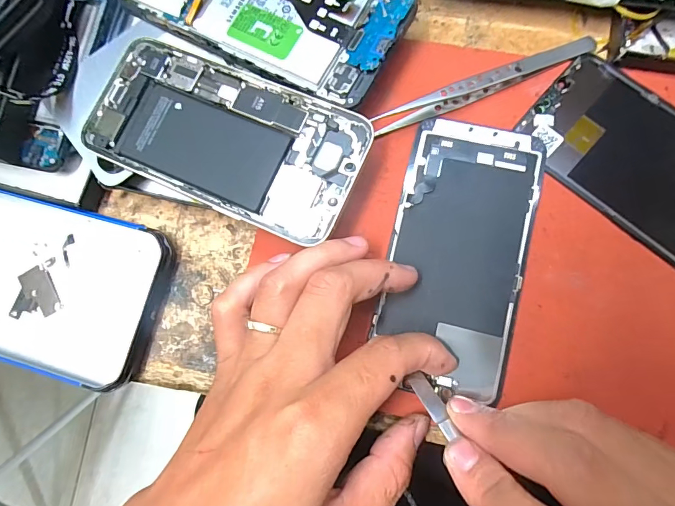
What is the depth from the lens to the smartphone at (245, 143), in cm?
20.3
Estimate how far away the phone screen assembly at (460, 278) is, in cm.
20.5
